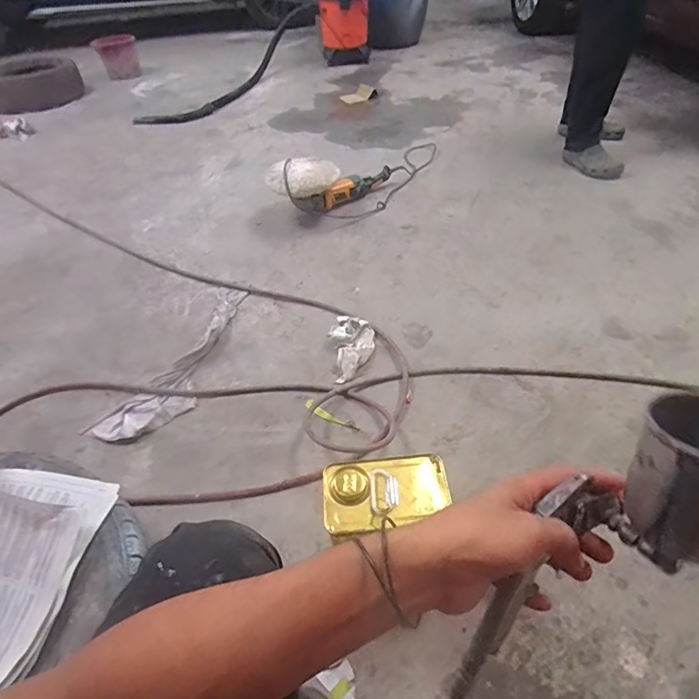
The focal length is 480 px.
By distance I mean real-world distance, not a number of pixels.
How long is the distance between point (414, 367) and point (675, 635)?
0.661 m

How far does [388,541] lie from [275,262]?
1.320 metres

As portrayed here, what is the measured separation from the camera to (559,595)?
0.753m

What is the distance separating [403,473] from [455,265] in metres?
0.939

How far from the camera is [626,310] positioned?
4.135 ft

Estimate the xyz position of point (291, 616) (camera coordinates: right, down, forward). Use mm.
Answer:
(-36, 165, 294)

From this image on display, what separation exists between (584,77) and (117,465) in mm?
2117

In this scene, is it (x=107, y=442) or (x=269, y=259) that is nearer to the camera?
(x=107, y=442)

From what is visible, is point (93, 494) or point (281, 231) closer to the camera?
point (93, 494)

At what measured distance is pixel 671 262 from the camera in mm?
1392

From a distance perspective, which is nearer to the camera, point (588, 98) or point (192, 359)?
point (192, 359)

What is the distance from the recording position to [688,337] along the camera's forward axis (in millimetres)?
1168

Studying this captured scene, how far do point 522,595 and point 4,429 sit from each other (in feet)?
3.956

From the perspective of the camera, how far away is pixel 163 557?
37.6cm

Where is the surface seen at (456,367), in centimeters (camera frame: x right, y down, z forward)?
(25.5, 4.3, 113.2)

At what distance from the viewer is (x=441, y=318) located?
1251mm

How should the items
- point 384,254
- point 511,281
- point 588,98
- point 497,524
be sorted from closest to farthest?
1. point 497,524
2. point 511,281
3. point 384,254
4. point 588,98

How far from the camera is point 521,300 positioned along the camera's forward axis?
131.7cm

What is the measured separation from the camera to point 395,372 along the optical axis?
44.20 inches

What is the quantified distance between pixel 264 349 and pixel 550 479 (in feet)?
3.096

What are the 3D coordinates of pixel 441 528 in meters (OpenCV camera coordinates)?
(0.061, 0.119, 0.314)

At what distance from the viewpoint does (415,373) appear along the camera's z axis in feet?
3.673

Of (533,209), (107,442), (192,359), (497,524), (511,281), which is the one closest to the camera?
(497,524)
